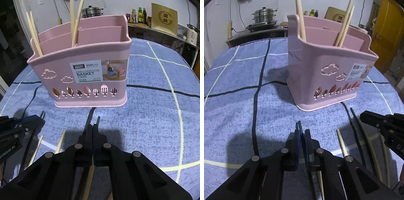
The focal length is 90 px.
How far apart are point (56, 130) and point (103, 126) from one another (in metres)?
0.082

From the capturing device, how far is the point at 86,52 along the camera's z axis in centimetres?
9.3

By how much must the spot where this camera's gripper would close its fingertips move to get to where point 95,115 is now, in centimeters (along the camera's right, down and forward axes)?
(0.4, -1.5, 2.9)

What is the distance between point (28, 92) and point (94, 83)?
8.56 inches

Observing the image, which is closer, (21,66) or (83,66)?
(83,66)

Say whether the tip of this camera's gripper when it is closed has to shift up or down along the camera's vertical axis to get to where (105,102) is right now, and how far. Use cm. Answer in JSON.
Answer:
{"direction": "up", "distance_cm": 3.7}

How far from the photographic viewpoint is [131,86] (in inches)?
7.49

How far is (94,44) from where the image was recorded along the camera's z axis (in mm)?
86

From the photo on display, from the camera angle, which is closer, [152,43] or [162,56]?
[162,56]

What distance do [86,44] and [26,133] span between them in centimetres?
20.5

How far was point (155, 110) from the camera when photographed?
147mm

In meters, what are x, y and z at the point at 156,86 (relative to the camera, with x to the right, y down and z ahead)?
(0.124, -0.030, 0.182)

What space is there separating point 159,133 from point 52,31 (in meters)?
0.266

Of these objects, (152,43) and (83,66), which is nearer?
(83,66)

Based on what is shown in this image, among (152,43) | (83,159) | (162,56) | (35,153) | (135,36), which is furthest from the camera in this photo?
(135,36)

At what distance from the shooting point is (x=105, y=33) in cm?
11.1

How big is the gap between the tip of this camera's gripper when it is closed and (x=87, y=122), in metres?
0.025

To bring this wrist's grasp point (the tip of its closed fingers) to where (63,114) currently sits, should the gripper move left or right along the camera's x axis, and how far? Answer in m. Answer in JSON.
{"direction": "left", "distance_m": 0.056}

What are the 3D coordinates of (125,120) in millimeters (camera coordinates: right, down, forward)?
(42, 32, 145)

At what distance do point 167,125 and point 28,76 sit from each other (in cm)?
44.8

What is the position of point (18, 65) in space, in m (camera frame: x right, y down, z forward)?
(-2.723, -1.214, 2.166)

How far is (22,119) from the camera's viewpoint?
0.121 metres

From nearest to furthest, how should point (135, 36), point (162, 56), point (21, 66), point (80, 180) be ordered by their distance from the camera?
point (80, 180)
point (162, 56)
point (135, 36)
point (21, 66)

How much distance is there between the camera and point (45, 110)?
0.175 metres

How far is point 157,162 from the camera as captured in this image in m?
0.095

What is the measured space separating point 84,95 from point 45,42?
0.380 ft

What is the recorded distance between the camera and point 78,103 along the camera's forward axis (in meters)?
0.168
